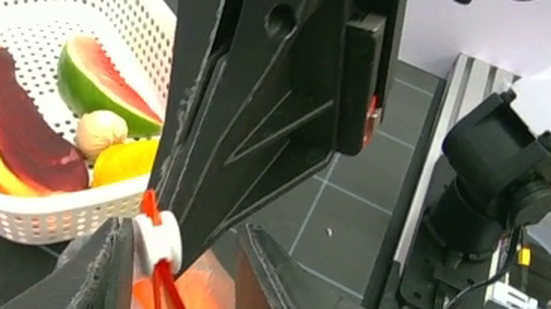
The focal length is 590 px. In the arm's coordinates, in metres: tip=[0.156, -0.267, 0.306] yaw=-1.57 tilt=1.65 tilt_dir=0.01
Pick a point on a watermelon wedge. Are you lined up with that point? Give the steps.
Watermelon wedge: pixel (93, 86)
Spot straight below the gripper: (181, 246)
Offset right in the picture ≈ -0.057 m
Offset up in the picture ≈ 0.341 m
Picture right, in the arm's axes = (cos(yaw), sin(yaw)) = (cos(-1.57), sin(-1.57)) = (0.001, -1.000)
Picture up, in the arm's axes = (-sin(yaw), cos(yaw)) = (1.000, 0.001)
Move = offset right × picture right + offset up × picture up = -0.057 × (0.001, -1.000) + 0.341 × (1.000, 0.001) = (0.341, 0.057) m
New position = tip + move = (0.156, -0.267) + (0.341, 0.057) = (0.497, -0.210) m
Length of the move = √(0.341² + 0.057²) = 0.346 m
Lined up (within 0.02 m)? 0.346 ≥ 0.02, so no
